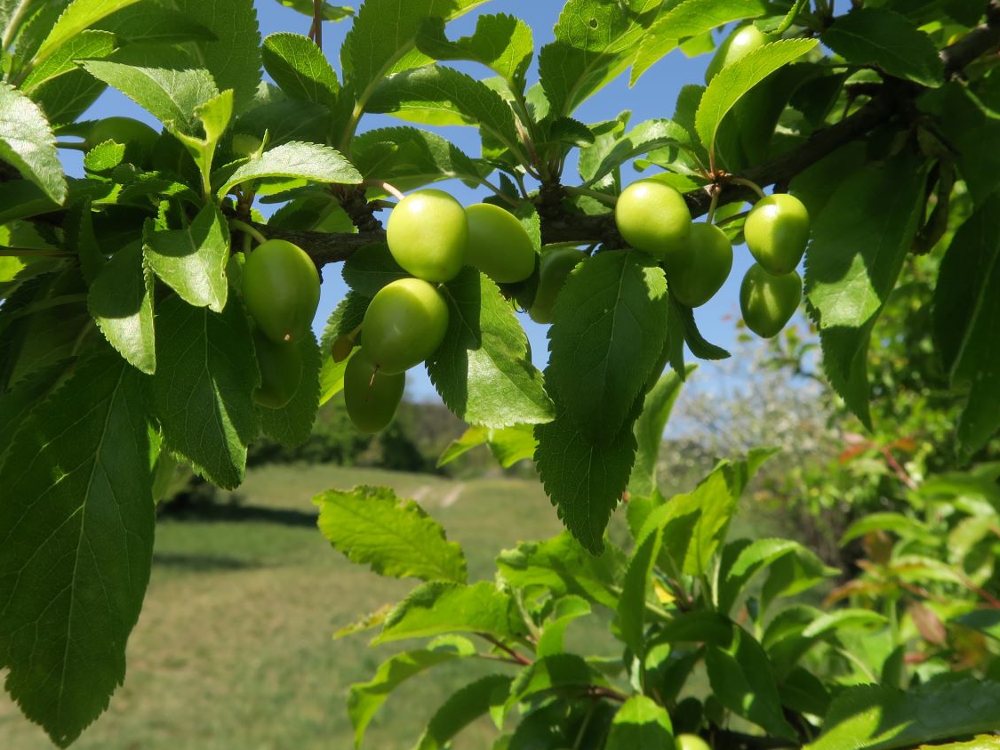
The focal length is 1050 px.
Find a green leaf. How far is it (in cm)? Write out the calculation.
Position in the image: (67, 544)
Opposite edges: (52, 739), (136, 244)
Size in the image = √((136 - 52)² + (739 - 244)²) = 502 px
Real size ≈ 9.8 cm
Distance = focal length × real size / size in the image = 1050 × 9.8 / 502 = 20.5 cm
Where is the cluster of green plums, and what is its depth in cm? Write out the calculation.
Position in the image: (716, 256)
Opposite edges: (618, 210), (803, 284)
Size in the image = √((803 - 618)² + (284 - 210)²) = 199 px
Real size ≈ 5.0 cm
Distance = focal length × real size / size in the image = 1050 × 5.0 / 199 = 26.4 cm
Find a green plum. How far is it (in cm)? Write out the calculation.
Position in the image: (281, 289)
Opposite edges: (271, 239), (290, 342)
Size in the image = √((290 - 271)² + (342 - 239)²) = 105 px
Real size ≈ 2.1 cm
Distance = focal length × real size / size in the image = 1050 × 2.1 / 105 = 21.0 cm
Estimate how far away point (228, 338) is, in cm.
22.0
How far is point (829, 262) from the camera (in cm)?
29.3
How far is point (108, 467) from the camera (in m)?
0.21
